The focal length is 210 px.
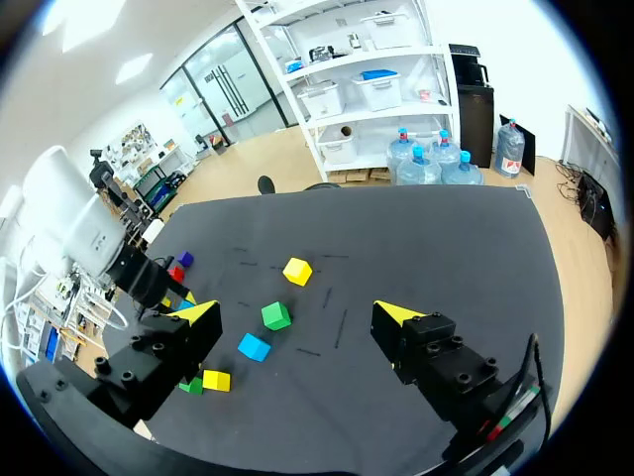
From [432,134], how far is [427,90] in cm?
47.0

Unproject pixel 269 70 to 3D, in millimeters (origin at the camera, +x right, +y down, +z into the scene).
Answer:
(-512, -2504, 2563)

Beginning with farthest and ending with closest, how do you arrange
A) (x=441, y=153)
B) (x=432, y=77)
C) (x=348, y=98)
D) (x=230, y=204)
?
(x=348, y=98) > (x=432, y=77) > (x=441, y=153) > (x=230, y=204)

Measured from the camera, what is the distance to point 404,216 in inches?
13.40

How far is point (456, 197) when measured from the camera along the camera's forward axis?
0.316 meters

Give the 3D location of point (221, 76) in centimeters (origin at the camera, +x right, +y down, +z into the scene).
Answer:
(-143.8, -272.0, 276.8)

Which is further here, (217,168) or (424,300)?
(217,168)

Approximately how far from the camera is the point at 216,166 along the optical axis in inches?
144.01

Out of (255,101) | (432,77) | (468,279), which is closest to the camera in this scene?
(468,279)

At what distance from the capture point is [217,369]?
10.56 inches

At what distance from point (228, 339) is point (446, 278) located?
35.5cm

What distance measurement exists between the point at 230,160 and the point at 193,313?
12.762ft

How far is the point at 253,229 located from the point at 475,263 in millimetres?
453

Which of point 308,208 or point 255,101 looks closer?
point 308,208

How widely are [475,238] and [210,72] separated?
13.926 feet

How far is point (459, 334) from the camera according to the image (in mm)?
181

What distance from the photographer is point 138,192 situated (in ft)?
10.912

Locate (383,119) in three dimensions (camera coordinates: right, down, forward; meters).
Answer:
(0.704, -0.959, 1.535)

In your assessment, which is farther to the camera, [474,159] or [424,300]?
[474,159]

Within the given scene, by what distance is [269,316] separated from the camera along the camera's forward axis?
27.7 centimetres

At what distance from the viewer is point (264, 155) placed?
2917 mm

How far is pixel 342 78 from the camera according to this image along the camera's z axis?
4.510 feet

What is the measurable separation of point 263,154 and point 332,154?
5.810 feet
